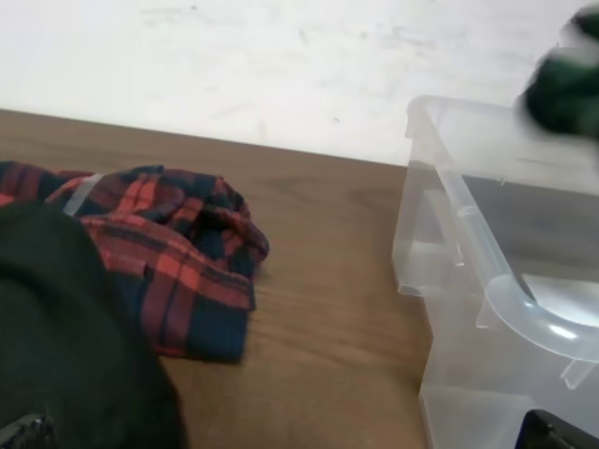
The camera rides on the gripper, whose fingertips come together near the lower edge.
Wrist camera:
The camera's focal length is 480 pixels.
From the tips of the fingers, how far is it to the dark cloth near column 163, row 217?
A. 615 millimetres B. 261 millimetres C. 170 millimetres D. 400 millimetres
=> B. 261 millimetres
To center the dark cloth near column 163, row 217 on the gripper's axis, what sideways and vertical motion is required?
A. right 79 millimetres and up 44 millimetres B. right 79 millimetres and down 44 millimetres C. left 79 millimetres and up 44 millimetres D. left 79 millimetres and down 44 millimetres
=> D. left 79 millimetres and down 44 millimetres
